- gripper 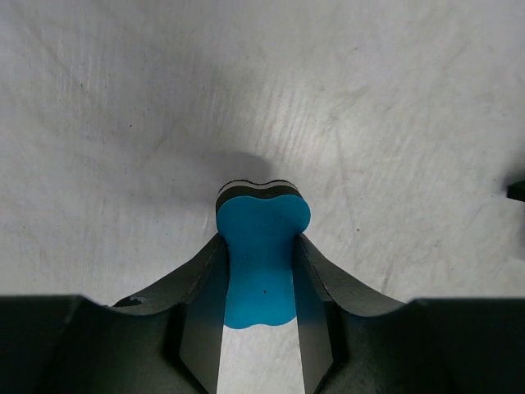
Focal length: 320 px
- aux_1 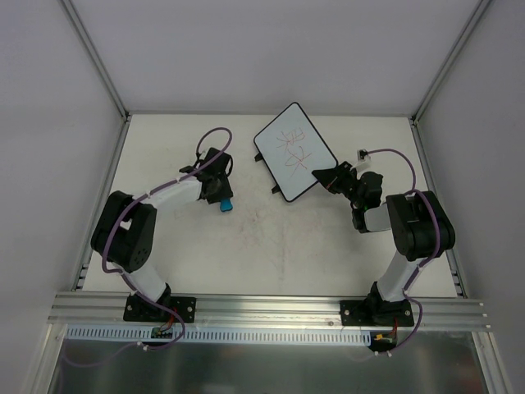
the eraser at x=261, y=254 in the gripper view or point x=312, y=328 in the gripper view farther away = The eraser at x=261, y=254 in the gripper view.
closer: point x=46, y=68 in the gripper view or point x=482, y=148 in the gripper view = Point x=46, y=68 in the gripper view.
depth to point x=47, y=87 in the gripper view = 13.3 centimeters.
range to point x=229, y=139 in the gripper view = 15.6 centimeters.
